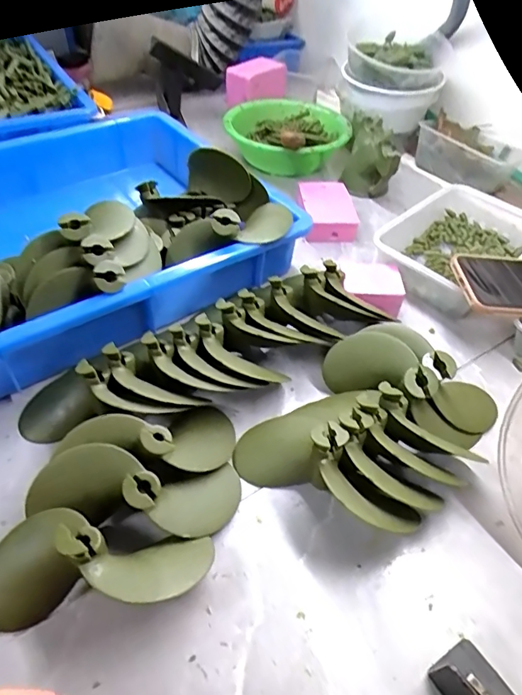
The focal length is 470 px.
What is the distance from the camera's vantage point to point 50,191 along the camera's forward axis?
634 millimetres

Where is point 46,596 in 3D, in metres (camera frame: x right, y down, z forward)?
(-0.144, 0.168, 0.316)

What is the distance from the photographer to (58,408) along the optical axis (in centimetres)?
41.9

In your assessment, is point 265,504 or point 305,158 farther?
point 305,158

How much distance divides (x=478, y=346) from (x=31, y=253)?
0.471 metres

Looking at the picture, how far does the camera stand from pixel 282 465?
392mm

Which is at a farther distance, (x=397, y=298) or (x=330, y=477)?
(x=397, y=298)

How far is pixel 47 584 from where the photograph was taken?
0.316m

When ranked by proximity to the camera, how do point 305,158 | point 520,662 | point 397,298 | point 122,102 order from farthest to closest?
point 122,102, point 305,158, point 397,298, point 520,662

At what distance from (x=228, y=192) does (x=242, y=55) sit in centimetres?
51.3

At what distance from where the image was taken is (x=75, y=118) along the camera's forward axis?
2.239 ft

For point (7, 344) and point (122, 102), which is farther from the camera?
point (122, 102)

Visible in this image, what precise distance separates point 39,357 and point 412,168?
2.256 feet

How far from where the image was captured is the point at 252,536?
14.04 inches

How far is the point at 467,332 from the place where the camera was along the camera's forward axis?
0.538 meters

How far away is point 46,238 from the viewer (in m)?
0.422

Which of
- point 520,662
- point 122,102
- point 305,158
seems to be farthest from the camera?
point 122,102

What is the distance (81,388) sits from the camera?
0.423 meters

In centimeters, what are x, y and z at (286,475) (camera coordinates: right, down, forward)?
(2.1, 10.6, 38.9)

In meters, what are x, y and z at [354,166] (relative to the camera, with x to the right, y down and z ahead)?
(0.142, -0.275, 0.714)

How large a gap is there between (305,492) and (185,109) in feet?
2.585

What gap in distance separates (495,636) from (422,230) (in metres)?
0.489

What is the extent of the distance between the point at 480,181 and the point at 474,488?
0.529 metres
